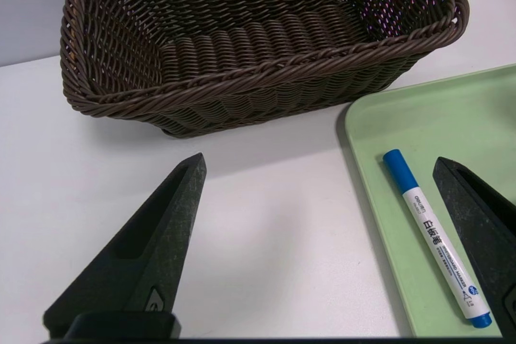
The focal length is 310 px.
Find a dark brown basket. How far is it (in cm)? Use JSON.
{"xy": [198, 67], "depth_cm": 32.7}
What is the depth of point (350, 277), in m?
0.24
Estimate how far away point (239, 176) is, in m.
0.29
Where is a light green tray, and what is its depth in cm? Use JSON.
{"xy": [474, 118], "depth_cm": 29.2}
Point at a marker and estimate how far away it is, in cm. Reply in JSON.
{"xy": [470, 301], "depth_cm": 21.1}
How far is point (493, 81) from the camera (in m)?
0.31
